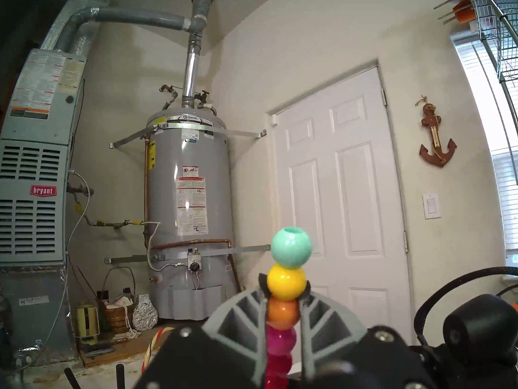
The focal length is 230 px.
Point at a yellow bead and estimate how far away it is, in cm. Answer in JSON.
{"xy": [285, 283], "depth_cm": 9.2}
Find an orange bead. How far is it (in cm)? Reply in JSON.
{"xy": [283, 312], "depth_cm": 9.9}
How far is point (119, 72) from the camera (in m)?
1.62
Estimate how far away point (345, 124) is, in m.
1.32
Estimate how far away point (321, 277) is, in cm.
140.8
